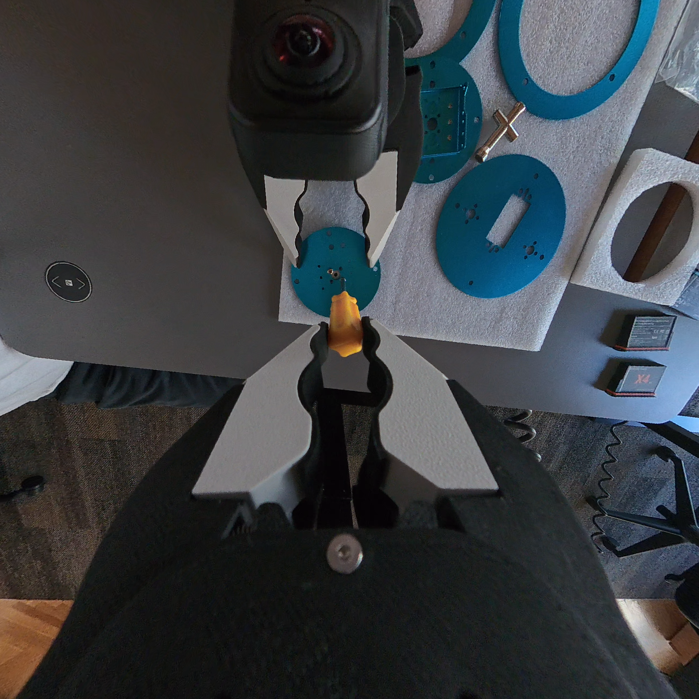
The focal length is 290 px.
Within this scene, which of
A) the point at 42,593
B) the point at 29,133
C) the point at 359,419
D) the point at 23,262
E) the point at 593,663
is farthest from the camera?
the point at 42,593

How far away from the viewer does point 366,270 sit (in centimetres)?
26.4

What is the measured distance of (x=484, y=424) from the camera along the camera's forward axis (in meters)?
0.079

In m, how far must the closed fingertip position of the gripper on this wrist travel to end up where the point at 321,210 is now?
0.141

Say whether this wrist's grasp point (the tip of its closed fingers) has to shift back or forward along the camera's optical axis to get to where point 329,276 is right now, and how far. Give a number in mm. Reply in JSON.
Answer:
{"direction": "forward", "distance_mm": 110}

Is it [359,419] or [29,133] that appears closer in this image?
[29,133]

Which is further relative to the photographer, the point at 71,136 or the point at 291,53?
the point at 71,136

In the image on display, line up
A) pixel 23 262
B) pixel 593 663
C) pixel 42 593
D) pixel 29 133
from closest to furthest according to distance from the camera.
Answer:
pixel 593 663 < pixel 29 133 < pixel 23 262 < pixel 42 593

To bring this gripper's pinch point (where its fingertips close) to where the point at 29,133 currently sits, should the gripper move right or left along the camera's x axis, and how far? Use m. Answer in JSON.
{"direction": "left", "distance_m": 0.230}

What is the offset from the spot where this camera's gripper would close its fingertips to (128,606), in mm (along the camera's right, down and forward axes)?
(-32, 52, -109)

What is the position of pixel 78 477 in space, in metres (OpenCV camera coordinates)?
(-1.084, 0.512, 1.172)

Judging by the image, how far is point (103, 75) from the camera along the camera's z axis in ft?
0.667

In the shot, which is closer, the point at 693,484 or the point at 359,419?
the point at 359,419

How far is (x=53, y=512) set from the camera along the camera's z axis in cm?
122.6

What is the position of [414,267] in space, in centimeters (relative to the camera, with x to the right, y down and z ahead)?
(6.0, -7.7, 27.3)

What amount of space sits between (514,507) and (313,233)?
0.237m

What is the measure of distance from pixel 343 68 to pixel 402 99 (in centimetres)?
9.1

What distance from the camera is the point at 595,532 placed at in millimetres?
1584

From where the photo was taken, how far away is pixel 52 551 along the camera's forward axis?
4.283ft

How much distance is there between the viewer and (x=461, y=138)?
8.98 inches

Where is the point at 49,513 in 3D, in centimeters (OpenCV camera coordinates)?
(-125.5, 68.7, 122.7)

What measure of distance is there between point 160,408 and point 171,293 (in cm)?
102.9

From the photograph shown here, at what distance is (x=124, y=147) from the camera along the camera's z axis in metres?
0.220

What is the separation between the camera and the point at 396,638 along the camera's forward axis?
0.041 meters

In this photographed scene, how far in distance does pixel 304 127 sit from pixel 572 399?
0.415 metres

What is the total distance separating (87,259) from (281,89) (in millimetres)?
271

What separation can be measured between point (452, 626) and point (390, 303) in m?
0.256
